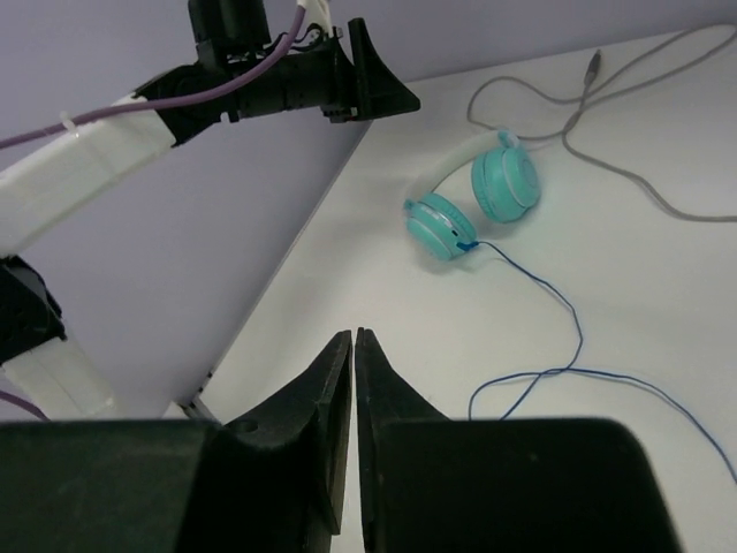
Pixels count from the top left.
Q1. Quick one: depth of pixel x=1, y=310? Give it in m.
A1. Around 0.371 m.

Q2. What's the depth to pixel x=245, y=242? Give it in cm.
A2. Around 85.0 cm.

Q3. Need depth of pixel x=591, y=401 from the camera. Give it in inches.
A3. Around 14.9 in.

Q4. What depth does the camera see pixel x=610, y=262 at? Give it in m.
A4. Around 0.431 m.

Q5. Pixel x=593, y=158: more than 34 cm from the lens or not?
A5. Yes.

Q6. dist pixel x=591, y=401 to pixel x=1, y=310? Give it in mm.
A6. Around 495 mm.

